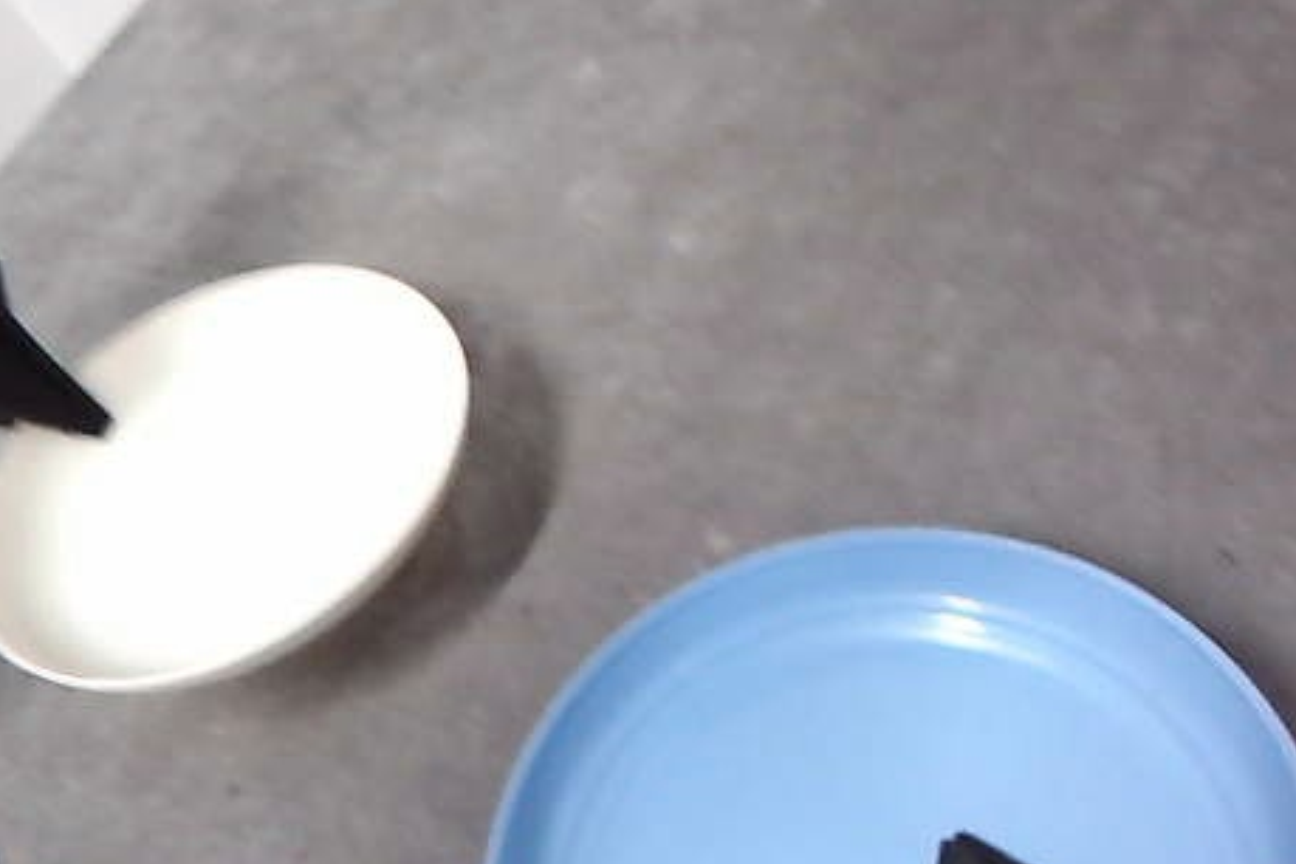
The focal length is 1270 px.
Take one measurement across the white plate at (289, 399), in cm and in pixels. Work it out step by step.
Real span: about 19.3 cm
Edges: (21, 665), (422, 296)
Span in pixels = sqrt((422 - 21)^2 + (665 - 296)^2) = 545 px
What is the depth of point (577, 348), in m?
0.485
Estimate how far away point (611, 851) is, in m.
0.356
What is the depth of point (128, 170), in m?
0.727
